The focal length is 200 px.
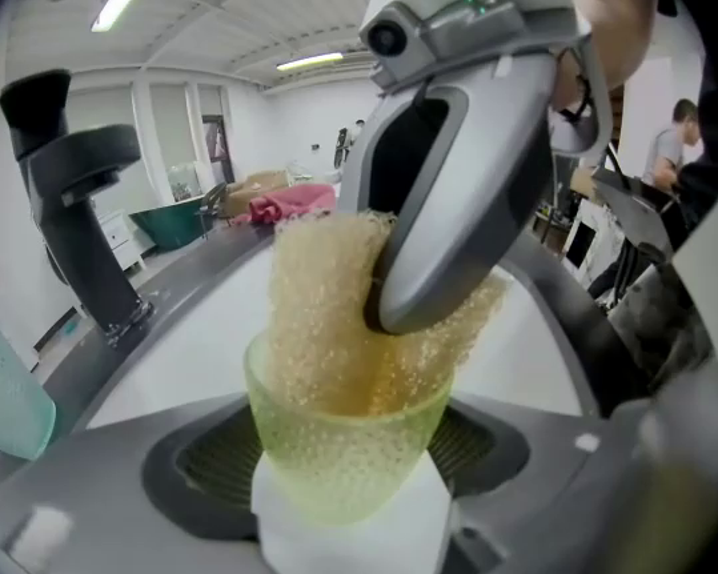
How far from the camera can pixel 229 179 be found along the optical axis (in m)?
3.477

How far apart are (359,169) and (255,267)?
0.174 m

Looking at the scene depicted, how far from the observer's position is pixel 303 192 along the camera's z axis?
0.311 m

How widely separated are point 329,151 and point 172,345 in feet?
16.651

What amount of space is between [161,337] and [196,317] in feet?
0.117

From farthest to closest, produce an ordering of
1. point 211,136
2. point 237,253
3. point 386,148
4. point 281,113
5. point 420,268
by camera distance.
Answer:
point 281,113, point 211,136, point 237,253, point 386,148, point 420,268

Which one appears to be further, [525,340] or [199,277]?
[199,277]

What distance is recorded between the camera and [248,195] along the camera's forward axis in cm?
241.0

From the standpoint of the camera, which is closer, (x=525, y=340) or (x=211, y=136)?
(x=525, y=340)

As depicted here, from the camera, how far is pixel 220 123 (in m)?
2.782

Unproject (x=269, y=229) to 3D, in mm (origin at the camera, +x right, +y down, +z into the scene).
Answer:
(-130, -86, 275)

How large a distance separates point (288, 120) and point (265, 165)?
1.127 meters

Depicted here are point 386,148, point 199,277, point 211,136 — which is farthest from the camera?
point 211,136

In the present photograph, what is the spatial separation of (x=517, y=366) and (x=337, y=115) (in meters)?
5.136

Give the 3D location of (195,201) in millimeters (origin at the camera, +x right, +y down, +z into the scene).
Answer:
(-2142, -1163, 2069)

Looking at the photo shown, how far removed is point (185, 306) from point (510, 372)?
0.854ft

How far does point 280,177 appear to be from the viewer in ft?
9.205

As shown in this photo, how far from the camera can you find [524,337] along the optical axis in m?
0.134

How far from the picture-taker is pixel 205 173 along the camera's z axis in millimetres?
2787

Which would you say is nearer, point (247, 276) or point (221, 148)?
point (247, 276)

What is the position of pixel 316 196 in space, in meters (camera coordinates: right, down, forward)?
(-0.070, -0.155, 0.322)

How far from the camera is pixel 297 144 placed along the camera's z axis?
12.576 ft

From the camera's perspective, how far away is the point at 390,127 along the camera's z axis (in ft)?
0.309
